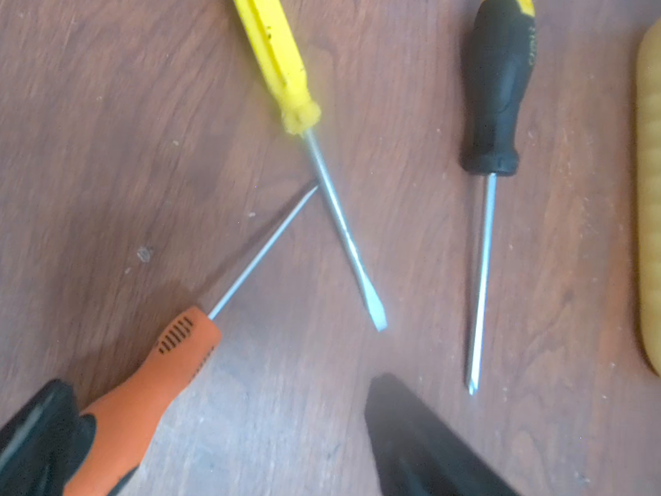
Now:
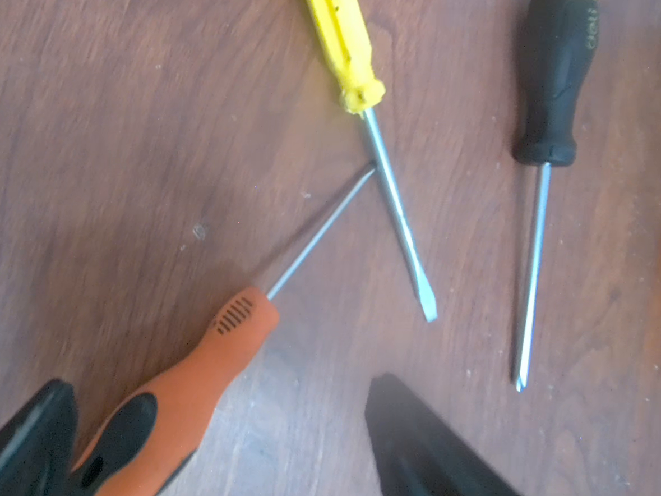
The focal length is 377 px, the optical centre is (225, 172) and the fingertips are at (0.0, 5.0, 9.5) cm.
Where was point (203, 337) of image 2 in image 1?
[147, 357]
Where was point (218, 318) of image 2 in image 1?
[161, 339]
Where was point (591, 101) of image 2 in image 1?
[537, 109]
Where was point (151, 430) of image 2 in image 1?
[89, 450]
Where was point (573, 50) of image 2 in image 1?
[517, 65]
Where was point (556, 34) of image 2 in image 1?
[499, 50]
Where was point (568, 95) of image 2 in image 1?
[511, 109]
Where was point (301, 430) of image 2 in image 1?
[252, 442]
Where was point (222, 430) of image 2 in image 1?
[172, 446]
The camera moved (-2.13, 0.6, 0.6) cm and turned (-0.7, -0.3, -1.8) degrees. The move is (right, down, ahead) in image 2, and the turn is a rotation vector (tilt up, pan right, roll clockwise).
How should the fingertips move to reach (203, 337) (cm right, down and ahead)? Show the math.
Same point in image 1: (147, 357)
Lens distortion: small
Without the rotation = (147, 357) rotated by (0.7, 0.3, 1.8) degrees = (144, 349)
Parallax in x = 144 - 203 = -59 px
Pixels from centre = 144 - 225 = -81 px
Depth = (focal length · move right - pixels from centre · move ahead) / parallax = (377 · (-2.13) - (-81) · 0.6) / (-59) = (-803.01 - (-48.6)) / (-59) = -754.41 / (-59) = 12.8 cm
Right of the camera ≈ -0.7 cm
Down from the camera ≈ 5.2 cm
Offset = (right, down, depth) - fingertips = (-0.7, 5.2, 12.8) - (0.0, 5.0, 9.5) = (-0.7, 0.2, 3.3) cm
Between the fingers? no
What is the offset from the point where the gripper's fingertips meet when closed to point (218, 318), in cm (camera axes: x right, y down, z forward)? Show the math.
Same point in image 1: (161, 339)
Lens distortion: small
Without the rotation = (161, 339) rotated by (0.7, 0.3, 1.8) degrees = (158, 331)
Parallax in x = 158 - 218 = -60 px
Pixels from centre = 158 - 225 = -67 px
Depth = (focal length · move right - pixels from centre · move ahead) / parallax = (377 · (-2.13) - (-67) · 0.6) / (-60) = (-803.01 - (-40.2)) / (-60) = -762.81 / (-60) = 12.7 cm
Right of the camera ≈ -0.2 cm
Down from the camera ≈ 4.6 cm
Offset = (right, down, depth) - fingertips = (-0.2, 4.6, 12.7) - (0.0, 5.0, 9.5) = (-0.2, -0.4, 3.2) cm
Between the fingers? no
